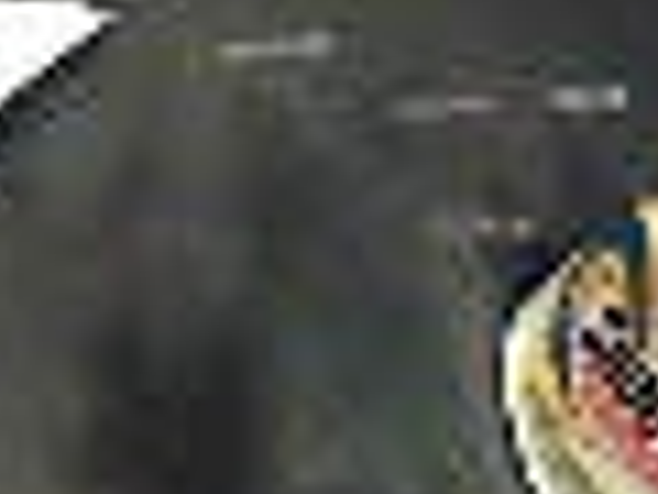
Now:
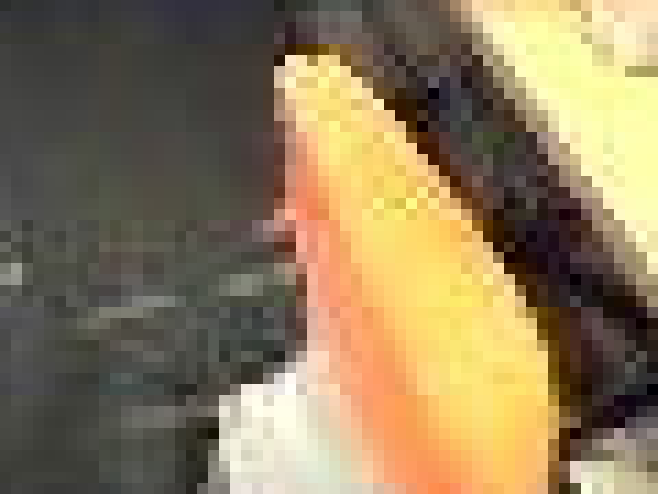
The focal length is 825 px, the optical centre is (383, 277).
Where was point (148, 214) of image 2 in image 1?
[459, 8]
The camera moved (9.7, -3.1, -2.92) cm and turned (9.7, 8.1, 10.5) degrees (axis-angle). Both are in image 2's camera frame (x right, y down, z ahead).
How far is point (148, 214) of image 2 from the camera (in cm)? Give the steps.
In image 1: (459, 8)
Lens distortion: too large to triangulate
Depth by eye ≈ 46.3 cm
